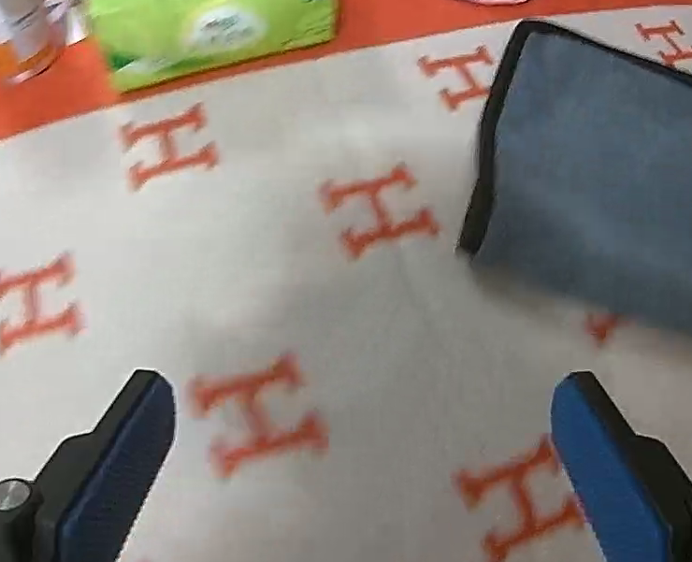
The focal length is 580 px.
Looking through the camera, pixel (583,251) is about 24.5 centimeters away.
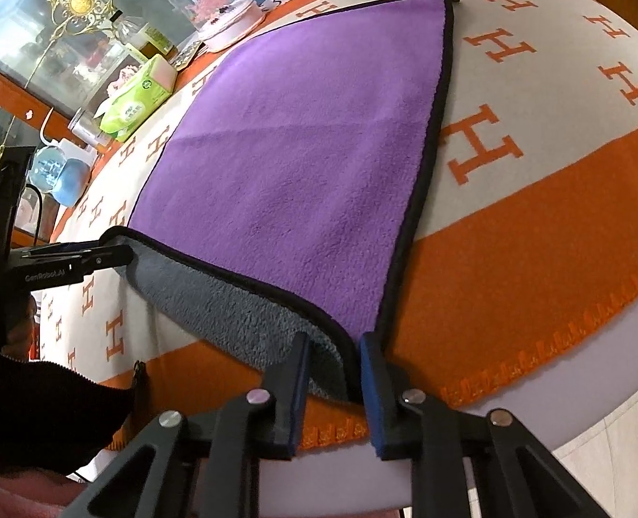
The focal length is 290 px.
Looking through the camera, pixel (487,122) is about 14.0 centimeters away.
